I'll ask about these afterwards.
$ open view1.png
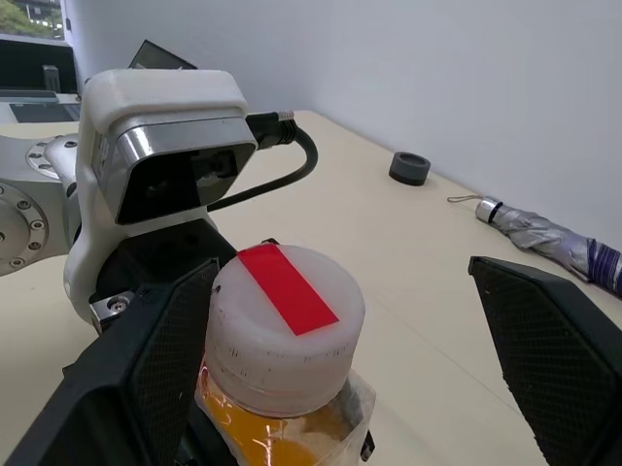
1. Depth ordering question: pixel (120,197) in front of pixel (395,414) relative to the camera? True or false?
true
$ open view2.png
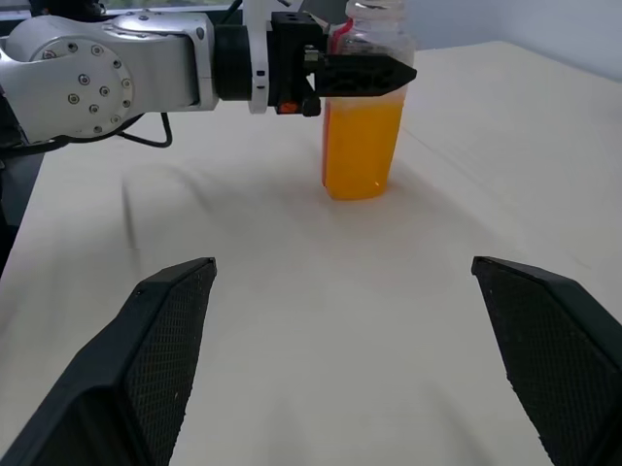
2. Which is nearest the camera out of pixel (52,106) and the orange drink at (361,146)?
pixel (52,106)
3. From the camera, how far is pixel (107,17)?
approx. 247 mm
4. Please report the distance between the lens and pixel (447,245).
approx. 296 mm
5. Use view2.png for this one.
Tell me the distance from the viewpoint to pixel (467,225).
approx. 314 mm
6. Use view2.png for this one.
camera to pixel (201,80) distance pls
approx. 255 mm
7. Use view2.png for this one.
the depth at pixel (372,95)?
approx. 272 mm
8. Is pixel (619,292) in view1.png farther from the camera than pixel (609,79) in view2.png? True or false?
false
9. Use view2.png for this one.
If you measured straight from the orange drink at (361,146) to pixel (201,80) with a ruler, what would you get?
approx. 129 mm
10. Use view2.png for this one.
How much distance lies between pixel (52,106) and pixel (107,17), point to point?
approx. 75 mm
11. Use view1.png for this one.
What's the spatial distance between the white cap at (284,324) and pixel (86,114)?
approx. 84 mm
